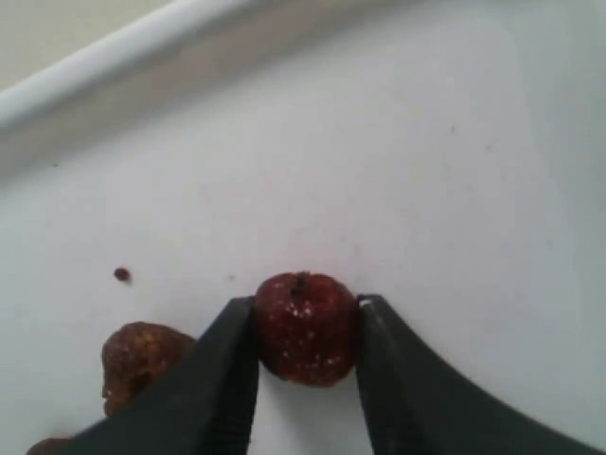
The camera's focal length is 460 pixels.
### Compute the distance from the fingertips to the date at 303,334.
0.016 m

